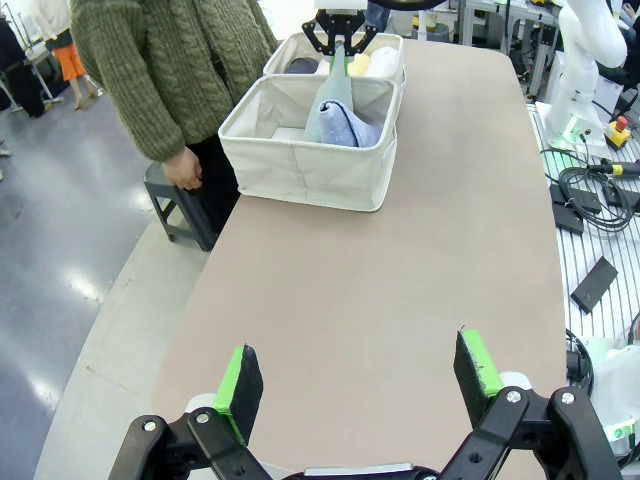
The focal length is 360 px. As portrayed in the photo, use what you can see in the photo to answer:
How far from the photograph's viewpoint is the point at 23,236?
2013 millimetres

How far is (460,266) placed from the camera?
54.3 cm

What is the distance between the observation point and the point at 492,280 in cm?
52.1

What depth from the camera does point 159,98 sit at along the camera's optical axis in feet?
2.257

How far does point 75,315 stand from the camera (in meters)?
1.592

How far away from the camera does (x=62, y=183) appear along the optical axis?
7.525ft

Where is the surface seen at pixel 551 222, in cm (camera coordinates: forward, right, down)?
(56.8, 42.7, -3.9)

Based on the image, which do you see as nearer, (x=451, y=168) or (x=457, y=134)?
(x=451, y=168)

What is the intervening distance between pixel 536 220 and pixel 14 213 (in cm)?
329.8

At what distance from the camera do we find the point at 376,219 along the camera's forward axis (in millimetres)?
613

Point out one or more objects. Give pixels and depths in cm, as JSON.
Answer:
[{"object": "desk", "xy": [381, 291], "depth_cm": 53.5}]

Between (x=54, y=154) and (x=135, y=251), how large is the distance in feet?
5.874

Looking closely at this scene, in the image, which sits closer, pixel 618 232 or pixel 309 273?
pixel 309 273

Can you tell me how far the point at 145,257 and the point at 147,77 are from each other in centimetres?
131.7

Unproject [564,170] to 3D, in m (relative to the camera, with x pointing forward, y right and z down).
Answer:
(0.810, 0.667, -0.198)

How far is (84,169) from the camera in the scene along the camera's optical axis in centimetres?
234.1

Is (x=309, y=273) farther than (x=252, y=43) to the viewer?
No

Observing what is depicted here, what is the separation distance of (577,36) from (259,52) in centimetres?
85.5
